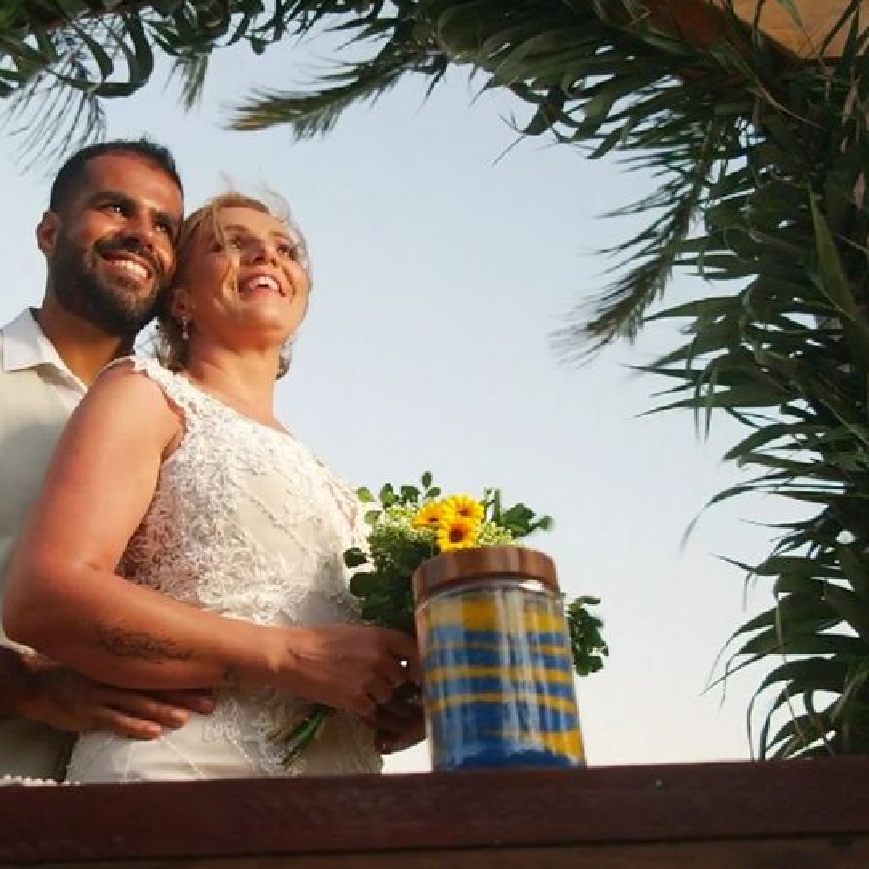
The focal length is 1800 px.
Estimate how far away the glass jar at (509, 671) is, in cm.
164.1
